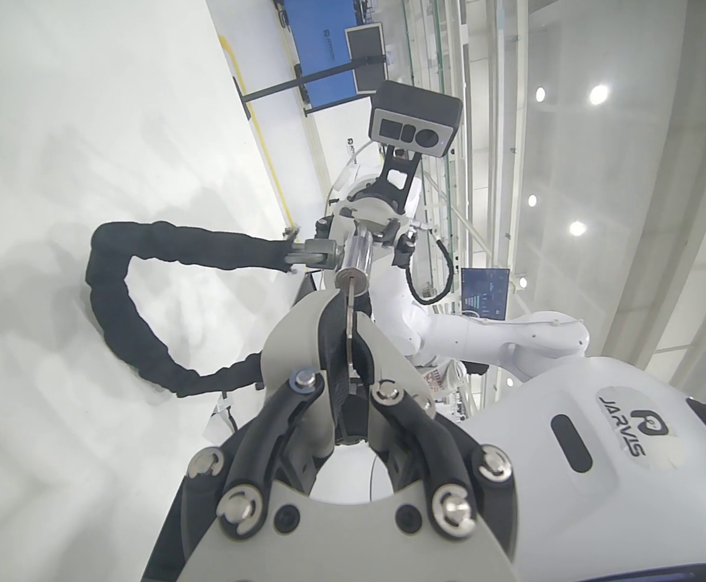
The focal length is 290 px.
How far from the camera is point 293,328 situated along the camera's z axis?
0.106m

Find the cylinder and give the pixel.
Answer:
[352,266]

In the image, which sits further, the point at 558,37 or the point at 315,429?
the point at 558,37

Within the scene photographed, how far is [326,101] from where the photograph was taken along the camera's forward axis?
339.5 centimetres

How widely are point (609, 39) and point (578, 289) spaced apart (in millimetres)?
3013

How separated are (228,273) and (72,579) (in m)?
0.333

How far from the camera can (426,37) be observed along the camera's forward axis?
152.34 inches

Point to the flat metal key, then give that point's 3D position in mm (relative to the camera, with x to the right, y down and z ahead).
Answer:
(349,338), at (-1, 19, 117)

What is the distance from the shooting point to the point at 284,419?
0.078m

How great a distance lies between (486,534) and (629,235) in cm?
479.1

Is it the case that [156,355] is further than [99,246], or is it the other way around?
[156,355]

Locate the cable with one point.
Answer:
[115,296]

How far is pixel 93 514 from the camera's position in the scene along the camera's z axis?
0.556ft

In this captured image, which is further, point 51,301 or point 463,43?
point 463,43

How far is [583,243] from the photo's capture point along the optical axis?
3.968 meters

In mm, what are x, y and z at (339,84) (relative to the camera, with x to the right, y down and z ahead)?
(-152, -2295, 3281)

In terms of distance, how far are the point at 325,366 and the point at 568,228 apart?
16.725 feet

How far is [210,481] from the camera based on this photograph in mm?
65

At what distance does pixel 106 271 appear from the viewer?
0.194 m

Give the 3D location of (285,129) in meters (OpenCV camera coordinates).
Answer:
(-0.711, -1.700, 3.088)
